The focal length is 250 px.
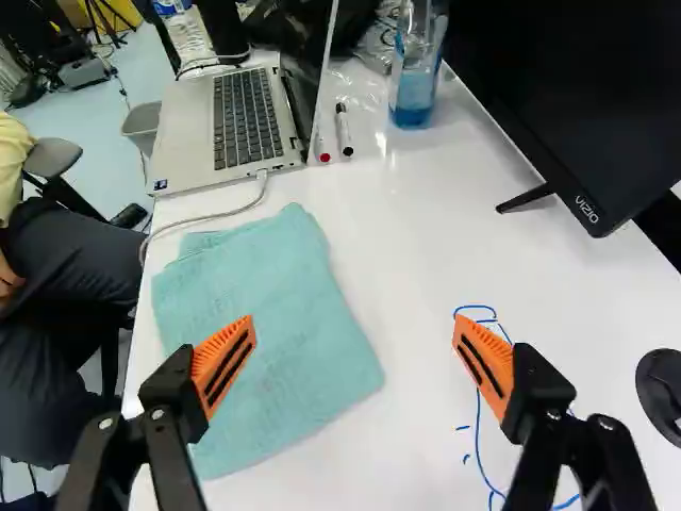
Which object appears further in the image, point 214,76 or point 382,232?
point 214,76

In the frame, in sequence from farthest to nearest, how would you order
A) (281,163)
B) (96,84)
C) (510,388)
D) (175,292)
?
(96,84), (281,163), (175,292), (510,388)

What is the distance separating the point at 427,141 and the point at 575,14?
205 millimetres

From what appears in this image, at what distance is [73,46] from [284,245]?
338.1 cm

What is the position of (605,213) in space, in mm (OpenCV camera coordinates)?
(241, -49, 236)

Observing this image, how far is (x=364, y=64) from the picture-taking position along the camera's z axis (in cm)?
51.7

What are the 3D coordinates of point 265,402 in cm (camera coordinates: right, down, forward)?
(-7.3, 11.7, 21.6)

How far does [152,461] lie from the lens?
0.283 feet

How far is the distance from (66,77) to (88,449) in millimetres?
3429

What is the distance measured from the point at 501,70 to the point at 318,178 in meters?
0.27

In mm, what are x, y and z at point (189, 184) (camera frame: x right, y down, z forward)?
(-229, -114, 359)

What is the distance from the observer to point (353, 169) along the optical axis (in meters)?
0.37

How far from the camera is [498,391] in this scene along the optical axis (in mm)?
127

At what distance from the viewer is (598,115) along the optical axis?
22.1 cm

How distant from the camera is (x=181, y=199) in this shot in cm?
35.8

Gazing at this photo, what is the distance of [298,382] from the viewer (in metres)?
0.22

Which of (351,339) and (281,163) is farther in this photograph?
(281,163)

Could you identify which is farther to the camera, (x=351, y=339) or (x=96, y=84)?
(x=96, y=84)

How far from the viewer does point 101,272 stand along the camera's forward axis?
0.50m

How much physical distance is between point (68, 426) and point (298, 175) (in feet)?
2.05

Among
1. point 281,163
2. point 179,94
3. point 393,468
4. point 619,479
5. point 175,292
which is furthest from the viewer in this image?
point 179,94

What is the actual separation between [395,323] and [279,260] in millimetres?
141

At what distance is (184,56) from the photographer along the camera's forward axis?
52.9 centimetres
